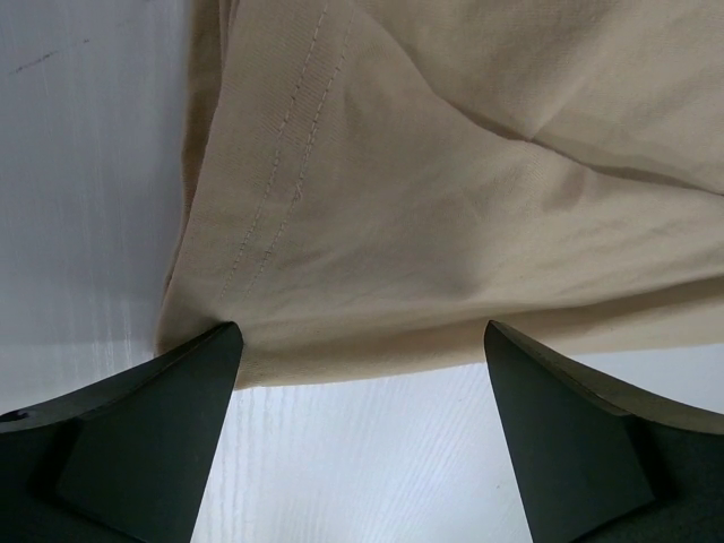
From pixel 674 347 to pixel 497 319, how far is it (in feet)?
0.436

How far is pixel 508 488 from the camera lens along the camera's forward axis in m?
0.294

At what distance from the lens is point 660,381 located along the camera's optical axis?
0.264m

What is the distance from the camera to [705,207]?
0.565 ft

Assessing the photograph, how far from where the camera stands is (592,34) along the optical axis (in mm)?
116

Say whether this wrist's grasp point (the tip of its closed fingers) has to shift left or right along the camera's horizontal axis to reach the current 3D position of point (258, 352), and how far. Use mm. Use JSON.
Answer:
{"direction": "left", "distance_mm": 30}

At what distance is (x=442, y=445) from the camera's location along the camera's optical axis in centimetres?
23.6

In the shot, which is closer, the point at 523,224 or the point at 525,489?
the point at 525,489

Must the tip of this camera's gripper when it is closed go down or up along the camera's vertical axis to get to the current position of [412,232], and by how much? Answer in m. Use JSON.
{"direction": "up", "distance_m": 0.033}

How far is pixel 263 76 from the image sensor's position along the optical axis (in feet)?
0.345

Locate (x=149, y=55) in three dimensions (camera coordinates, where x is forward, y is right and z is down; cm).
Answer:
(10.0, -4.3, -5.0)

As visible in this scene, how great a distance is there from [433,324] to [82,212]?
0.122 metres

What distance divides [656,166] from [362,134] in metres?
0.113

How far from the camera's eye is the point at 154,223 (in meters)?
0.121

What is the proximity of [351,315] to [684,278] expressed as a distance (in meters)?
0.161

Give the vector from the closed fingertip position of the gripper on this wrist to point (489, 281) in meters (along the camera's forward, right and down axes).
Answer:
(0.013, 0.053, -0.017)

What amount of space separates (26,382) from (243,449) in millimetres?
84

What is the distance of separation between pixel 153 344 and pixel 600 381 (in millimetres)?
126

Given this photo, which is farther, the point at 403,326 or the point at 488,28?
the point at 403,326

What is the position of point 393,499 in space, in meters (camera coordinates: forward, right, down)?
(0.257, 0.027, 0.124)

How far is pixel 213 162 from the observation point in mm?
114

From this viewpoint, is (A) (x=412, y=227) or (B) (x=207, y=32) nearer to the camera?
(B) (x=207, y=32)

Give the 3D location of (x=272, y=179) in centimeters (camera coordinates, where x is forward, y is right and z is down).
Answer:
(12.0, -2.0, -2.7)

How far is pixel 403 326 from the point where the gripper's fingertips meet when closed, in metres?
0.032

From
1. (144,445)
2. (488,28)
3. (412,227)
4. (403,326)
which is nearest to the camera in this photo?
(144,445)

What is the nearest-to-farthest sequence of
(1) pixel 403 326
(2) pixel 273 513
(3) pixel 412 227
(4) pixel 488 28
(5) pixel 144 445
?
(5) pixel 144 445 < (4) pixel 488 28 < (3) pixel 412 227 < (1) pixel 403 326 < (2) pixel 273 513

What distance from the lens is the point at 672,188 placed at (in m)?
0.163
